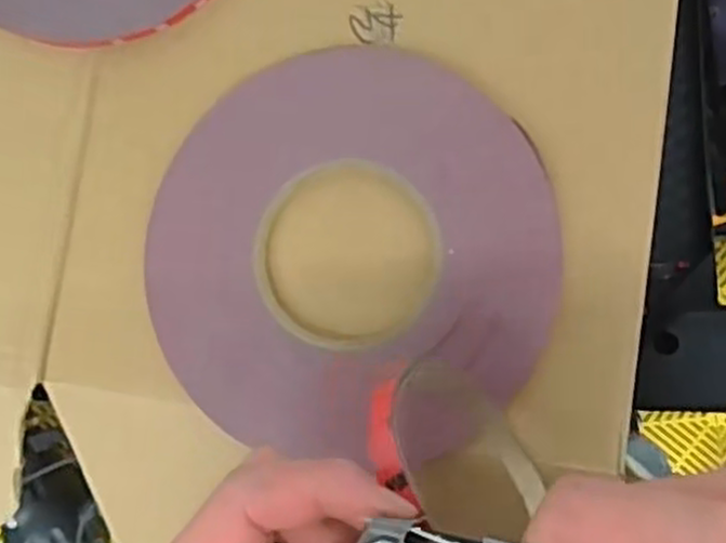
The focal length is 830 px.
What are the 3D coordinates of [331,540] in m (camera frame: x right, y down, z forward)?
(-0.009, 0.078, 0.247)

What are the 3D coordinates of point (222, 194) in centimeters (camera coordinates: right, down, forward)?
(-6.2, -3.4, 36.9)

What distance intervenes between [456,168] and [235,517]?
182mm

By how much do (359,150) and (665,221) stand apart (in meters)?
0.21

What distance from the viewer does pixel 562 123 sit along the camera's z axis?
35.5 cm

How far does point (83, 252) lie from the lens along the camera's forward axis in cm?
38.9

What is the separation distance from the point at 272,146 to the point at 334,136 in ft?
0.09

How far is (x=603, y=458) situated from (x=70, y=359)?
9.39 inches

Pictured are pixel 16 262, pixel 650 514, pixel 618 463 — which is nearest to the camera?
pixel 650 514

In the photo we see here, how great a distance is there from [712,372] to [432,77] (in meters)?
0.20

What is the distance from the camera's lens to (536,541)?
0.23 m

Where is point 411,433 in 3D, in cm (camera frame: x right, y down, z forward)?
(2.0, 6.6, 34.5)

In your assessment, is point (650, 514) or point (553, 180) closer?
point (650, 514)

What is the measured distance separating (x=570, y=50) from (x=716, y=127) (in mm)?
485

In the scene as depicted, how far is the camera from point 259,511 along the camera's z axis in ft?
0.77

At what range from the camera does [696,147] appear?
17.86 inches

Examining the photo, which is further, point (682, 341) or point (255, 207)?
point (682, 341)

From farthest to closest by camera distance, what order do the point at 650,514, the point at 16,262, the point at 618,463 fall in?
the point at 16,262 → the point at 618,463 → the point at 650,514

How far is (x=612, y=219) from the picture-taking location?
0.35 metres

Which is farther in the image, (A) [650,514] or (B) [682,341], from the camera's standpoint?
(B) [682,341]

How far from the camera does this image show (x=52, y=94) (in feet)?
1.27

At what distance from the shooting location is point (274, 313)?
1.207 ft

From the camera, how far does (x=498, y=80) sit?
360mm
